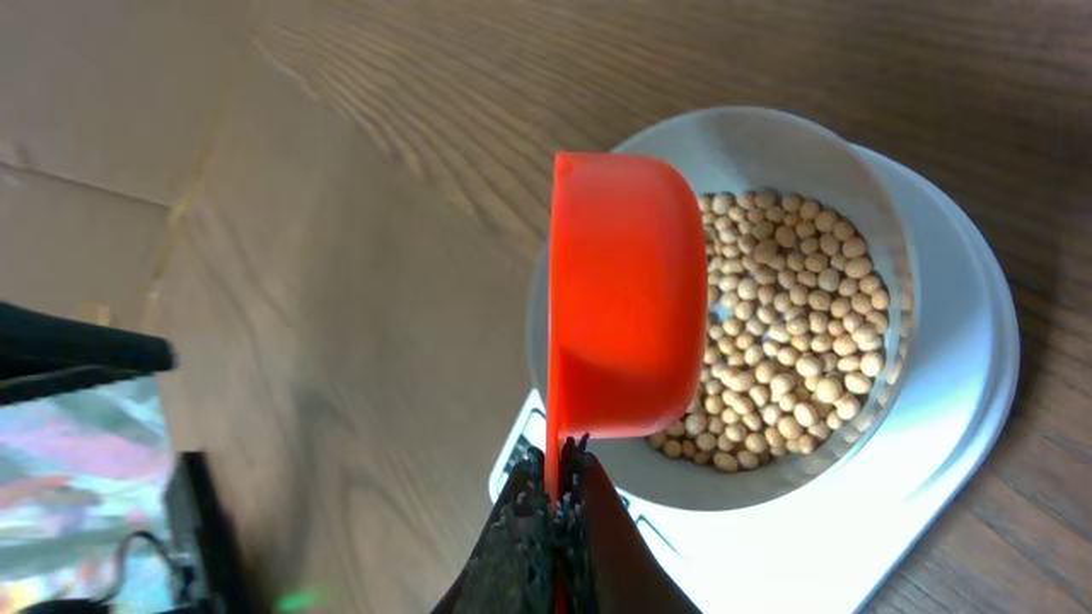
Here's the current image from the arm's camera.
Question: Gust hitting the scale near (x=828, y=536) on its outward-facing side: would it move right or left in the photo?
Answer: Left

Question: For a grab at the centre of this view, which way should the robot correct to get the bowl near (x=737, y=147), left or right?
Answer: Right

